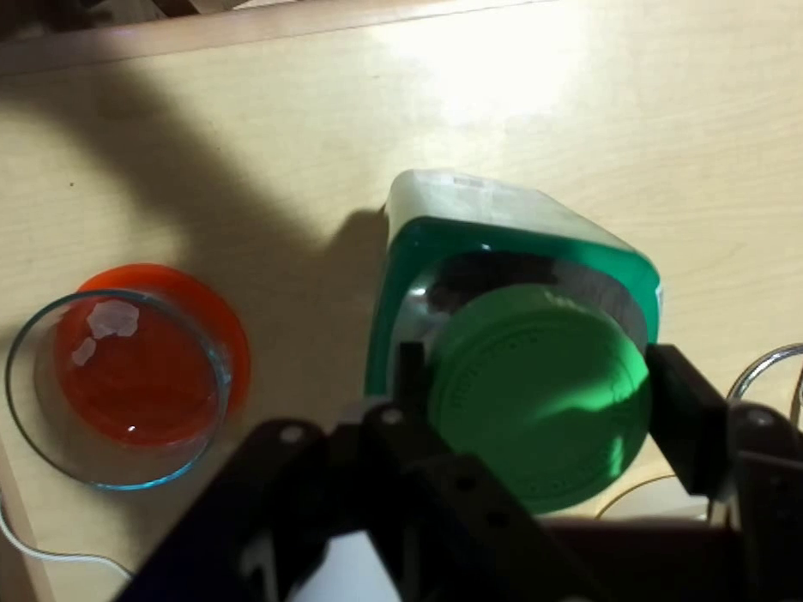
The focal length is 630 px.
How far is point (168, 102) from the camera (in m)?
0.47
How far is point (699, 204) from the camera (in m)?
0.51
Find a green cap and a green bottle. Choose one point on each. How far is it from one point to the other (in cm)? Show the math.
Green cap: at (540, 376), depth ≈ 14.5 cm
Green bottle: at (522, 292), depth ≈ 15.4 cm
Gap across the image ≈ 2.0 cm
Depth gap = 15.4 − 14.5 = 0.9 cm
Straight-line distance = √(gap across the image² + depth gap²) = √(2.0² + 0.9²) = 2.2 cm
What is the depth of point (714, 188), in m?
0.51
